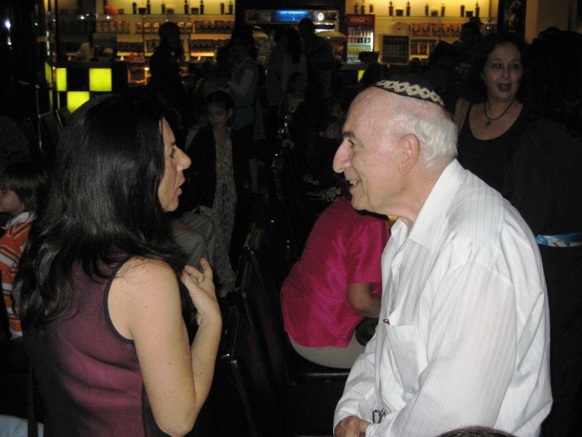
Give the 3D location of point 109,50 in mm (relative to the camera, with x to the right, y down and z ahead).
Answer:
(-3061, -2828, 10461)

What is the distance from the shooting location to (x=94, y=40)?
10.7 m

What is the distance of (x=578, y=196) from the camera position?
2.38m

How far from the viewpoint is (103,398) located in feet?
4.40

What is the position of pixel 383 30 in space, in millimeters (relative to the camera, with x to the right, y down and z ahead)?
(1840, -3716, 12305)

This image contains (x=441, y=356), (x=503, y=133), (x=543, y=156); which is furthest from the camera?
(x=503, y=133)

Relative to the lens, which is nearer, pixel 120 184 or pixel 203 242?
pixel 120 184

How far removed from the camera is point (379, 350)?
5.23ft

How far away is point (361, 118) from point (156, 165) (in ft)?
1.59

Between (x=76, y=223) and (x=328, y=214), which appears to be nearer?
(x=76, y=223)

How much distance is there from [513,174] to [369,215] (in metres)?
0.59

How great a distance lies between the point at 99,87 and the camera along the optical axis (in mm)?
9719

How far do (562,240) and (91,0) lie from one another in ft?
38.7

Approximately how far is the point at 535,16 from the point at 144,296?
987 centimetres

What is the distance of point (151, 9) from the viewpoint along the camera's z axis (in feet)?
40.2

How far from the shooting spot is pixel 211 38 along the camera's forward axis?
12.2m

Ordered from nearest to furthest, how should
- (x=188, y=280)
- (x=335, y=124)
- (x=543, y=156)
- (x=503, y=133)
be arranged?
1. (x=188, y=280)
2. (x=543, y=156)
3. (x=503, y=133)
4. (x=335, y=124)

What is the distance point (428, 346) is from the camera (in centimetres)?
127

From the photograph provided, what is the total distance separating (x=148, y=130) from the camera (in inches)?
55.5

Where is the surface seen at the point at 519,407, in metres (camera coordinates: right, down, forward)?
(0.48, 0.40, 1.30)

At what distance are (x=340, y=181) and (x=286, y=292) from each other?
2145mm

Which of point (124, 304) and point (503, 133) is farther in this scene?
point (503, 133)

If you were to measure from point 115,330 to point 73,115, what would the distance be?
521 millimetres
